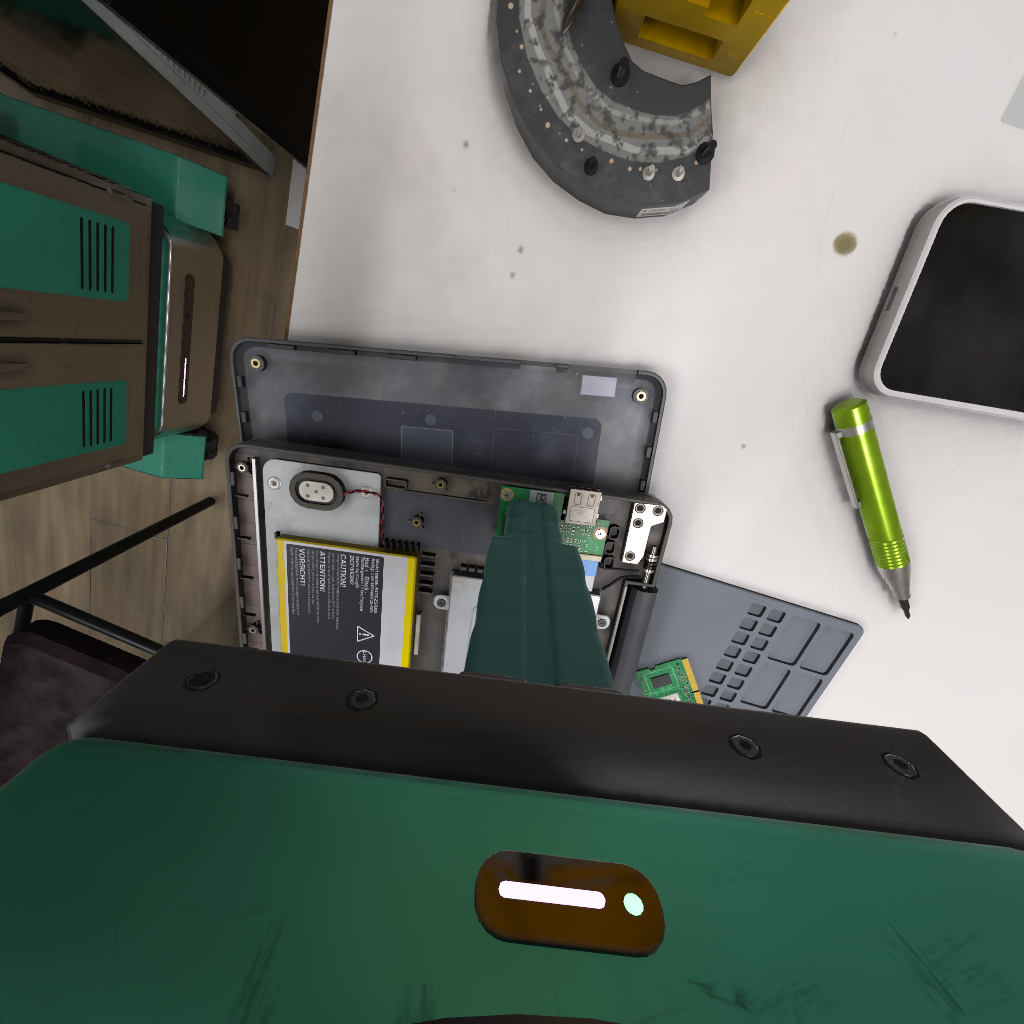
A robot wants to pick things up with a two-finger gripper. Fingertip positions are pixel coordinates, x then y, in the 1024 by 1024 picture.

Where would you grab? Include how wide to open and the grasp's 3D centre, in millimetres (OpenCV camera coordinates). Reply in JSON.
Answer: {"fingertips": [[831, 533], [909, 500]], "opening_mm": 37, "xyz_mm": [175, 3, 223]}

